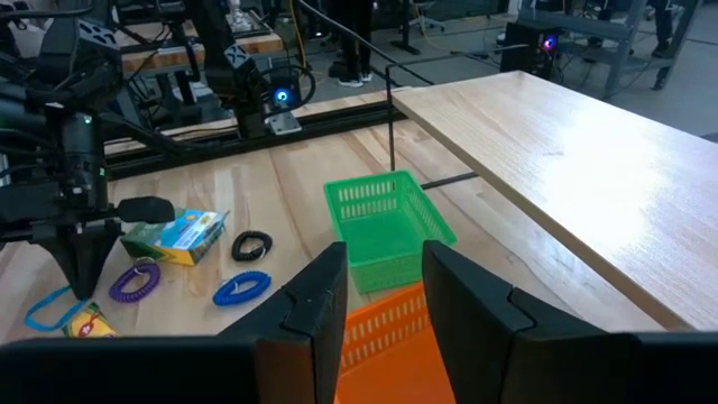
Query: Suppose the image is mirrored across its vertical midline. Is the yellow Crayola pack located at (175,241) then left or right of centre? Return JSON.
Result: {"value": "right"}
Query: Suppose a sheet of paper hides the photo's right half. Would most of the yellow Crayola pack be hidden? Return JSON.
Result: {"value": "no"}
